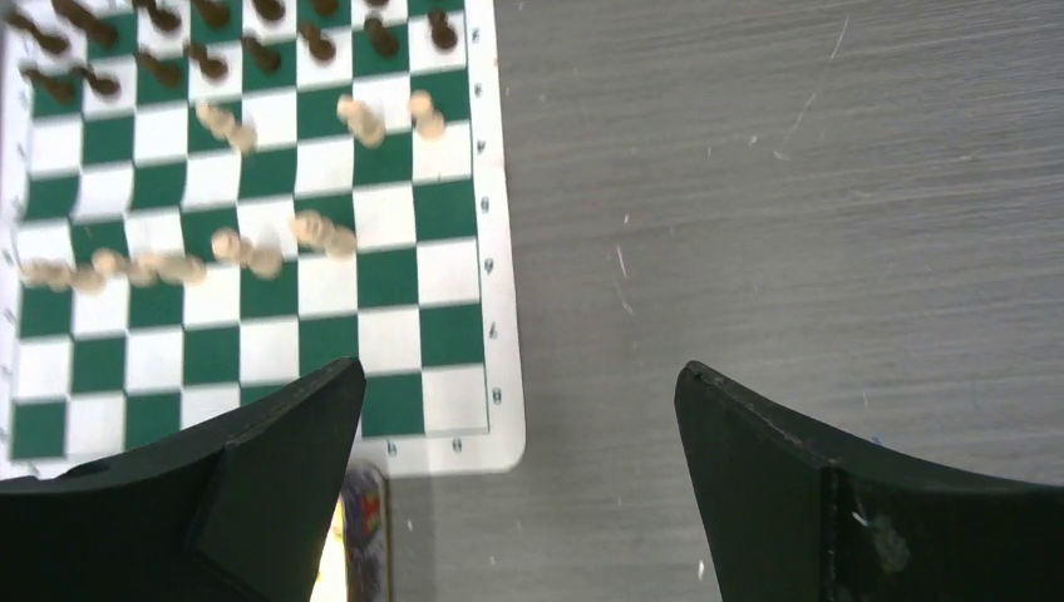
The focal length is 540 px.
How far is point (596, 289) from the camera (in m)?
0.309
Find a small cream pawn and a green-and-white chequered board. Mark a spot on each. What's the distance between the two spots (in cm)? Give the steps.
Small cream pawn: pixel (430, 124), depth ≈ 32.3 cm
Green-and-white chequered board: pixel (131, 360), depth ≈ 32.7 cm
Gap in the image plane ≈ 23.2 cm
Depth gap = 32.7 − 32.3 = 0.4 cm
Total distance = √(gap in the image plane² + depth gap²) = √(23.2² + 0.4²) = 23.2 cm
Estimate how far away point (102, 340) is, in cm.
33.0
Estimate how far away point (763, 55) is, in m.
0.319
